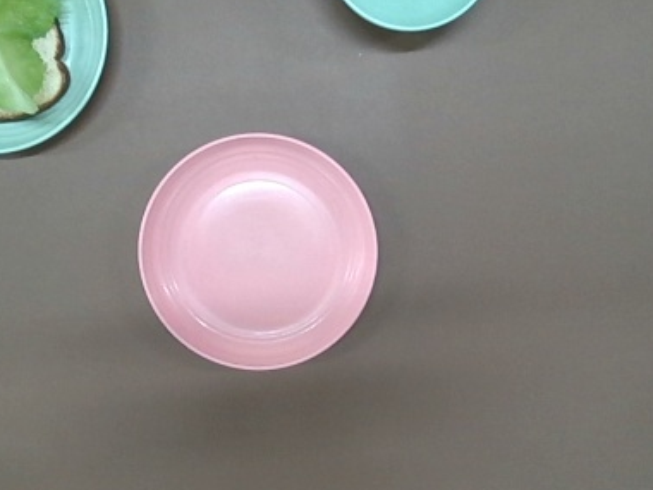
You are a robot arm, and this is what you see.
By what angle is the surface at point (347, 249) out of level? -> 26°
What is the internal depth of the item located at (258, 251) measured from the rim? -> 2.1 cm
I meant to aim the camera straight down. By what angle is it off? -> 7°
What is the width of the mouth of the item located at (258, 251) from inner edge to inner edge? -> 18.6 cm
